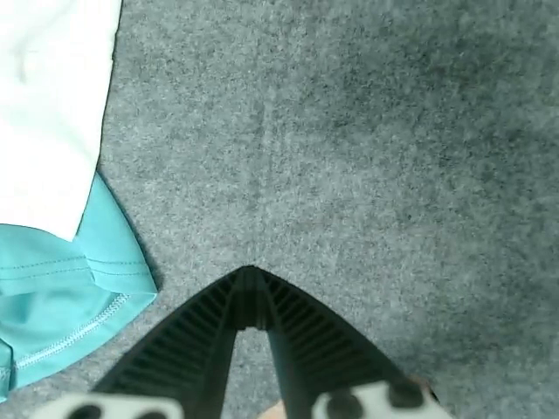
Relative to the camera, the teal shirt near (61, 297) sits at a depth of 0.241 meters.
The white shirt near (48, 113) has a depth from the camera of 0.205 meters.
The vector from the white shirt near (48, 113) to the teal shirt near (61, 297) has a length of 0.110 meters.
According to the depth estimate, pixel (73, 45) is 0.198 meters from the camera.
